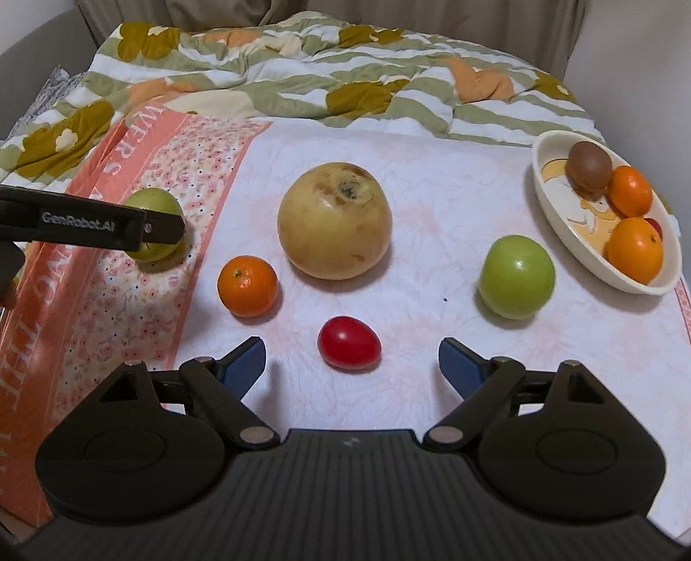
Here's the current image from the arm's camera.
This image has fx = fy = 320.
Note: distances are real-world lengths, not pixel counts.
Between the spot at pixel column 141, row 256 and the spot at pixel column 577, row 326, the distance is 0.316 meters.
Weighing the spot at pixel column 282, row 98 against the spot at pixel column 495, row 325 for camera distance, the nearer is the spot at pixel column 495, row 325.
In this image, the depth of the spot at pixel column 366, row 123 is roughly 0.558 meters.
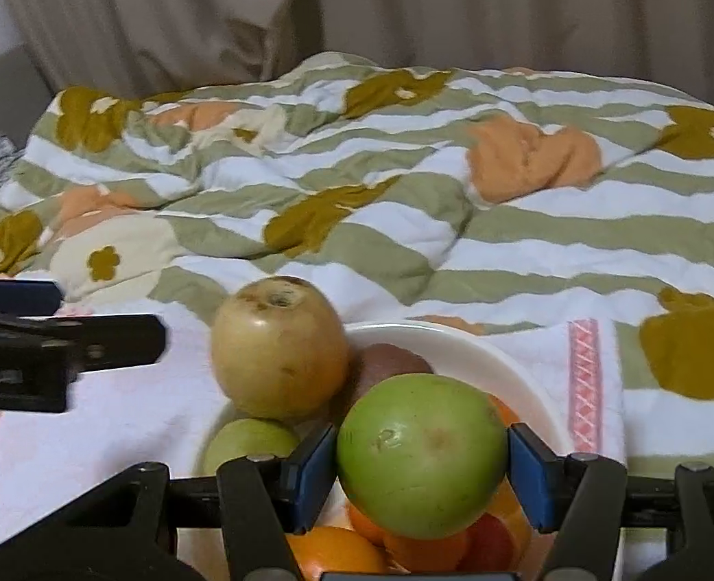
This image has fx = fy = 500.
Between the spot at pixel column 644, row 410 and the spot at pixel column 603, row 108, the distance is 0.696 meters.
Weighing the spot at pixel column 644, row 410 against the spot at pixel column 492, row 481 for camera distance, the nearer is the spot at pixel column 492, row 481.
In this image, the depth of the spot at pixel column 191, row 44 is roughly 1.256 meters.
